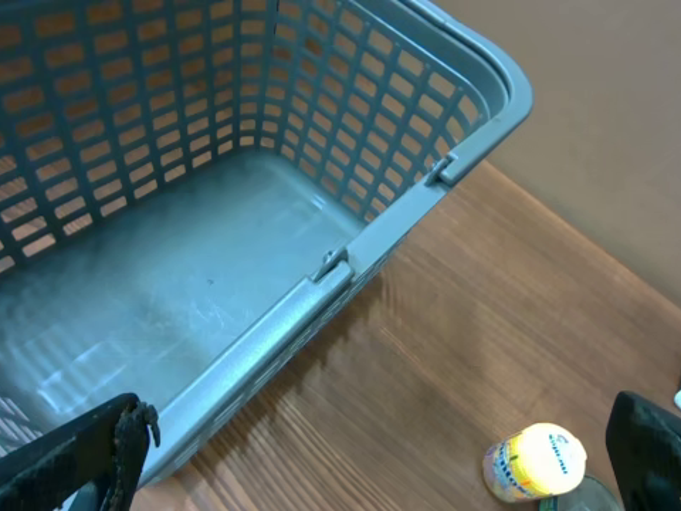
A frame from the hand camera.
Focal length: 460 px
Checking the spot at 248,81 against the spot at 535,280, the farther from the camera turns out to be the spot at 535,280.
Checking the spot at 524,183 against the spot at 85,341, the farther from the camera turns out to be the spot at 524,183.
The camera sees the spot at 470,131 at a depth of 15.3 inches.
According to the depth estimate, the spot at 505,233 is 25.7 inches from the camera.
